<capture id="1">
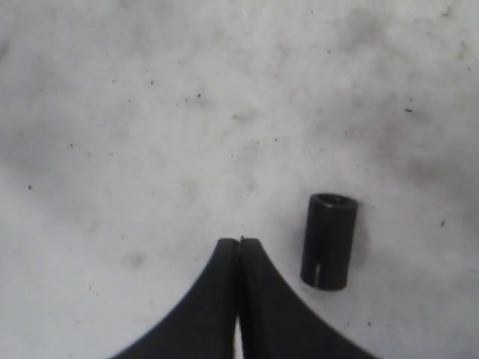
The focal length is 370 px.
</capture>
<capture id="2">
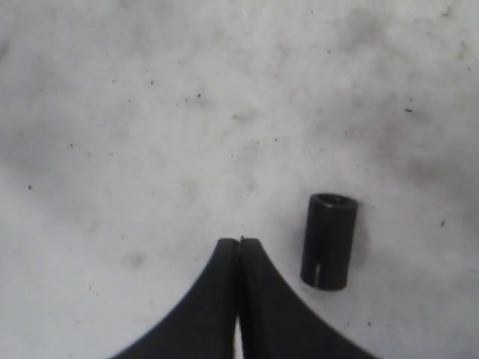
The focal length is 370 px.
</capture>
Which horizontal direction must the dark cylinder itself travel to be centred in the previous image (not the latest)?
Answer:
left
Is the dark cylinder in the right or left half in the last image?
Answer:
right
